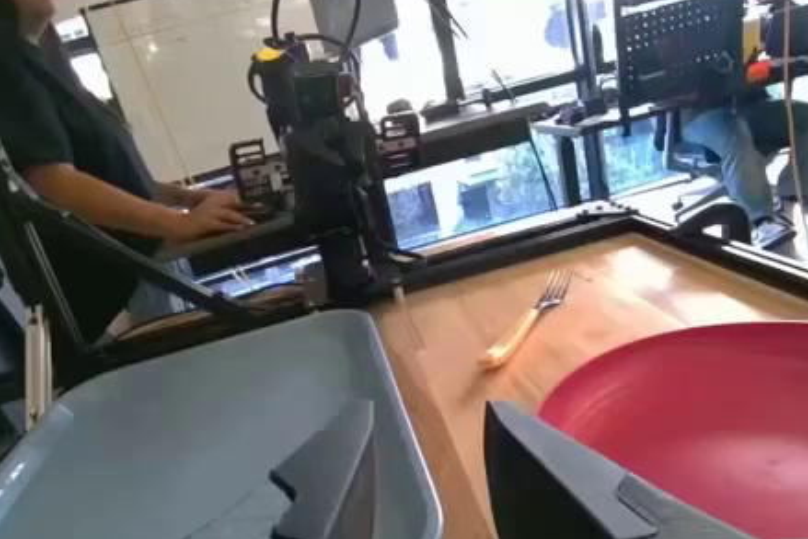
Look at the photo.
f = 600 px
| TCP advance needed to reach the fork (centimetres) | 38.9 |
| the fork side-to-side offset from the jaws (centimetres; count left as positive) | -9.6 |
